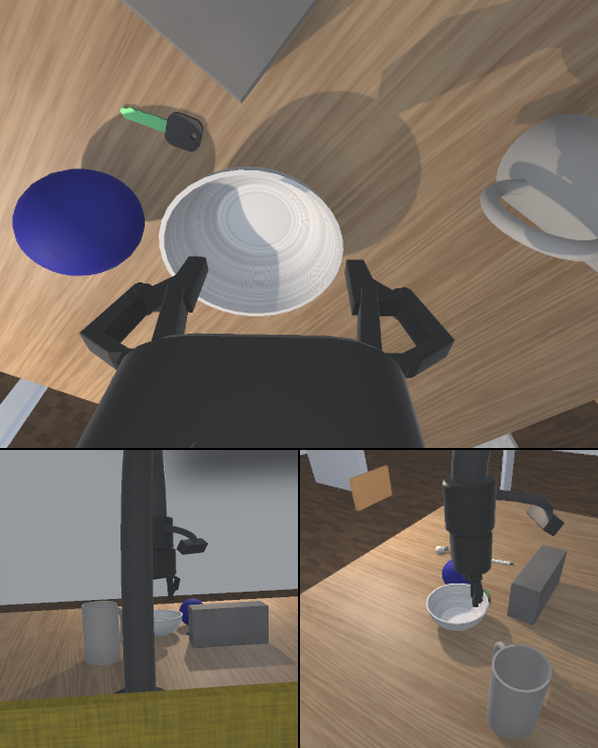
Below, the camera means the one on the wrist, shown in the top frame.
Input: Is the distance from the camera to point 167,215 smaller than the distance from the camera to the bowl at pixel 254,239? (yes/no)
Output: Yes.
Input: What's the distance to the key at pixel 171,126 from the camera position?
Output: 0.189 metres.
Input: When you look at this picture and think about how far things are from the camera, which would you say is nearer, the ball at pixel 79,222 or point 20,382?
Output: The ball at pixel 79,222.
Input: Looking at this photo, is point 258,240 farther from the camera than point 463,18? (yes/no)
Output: Yes.
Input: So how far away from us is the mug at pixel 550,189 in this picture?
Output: 0.171 metres.
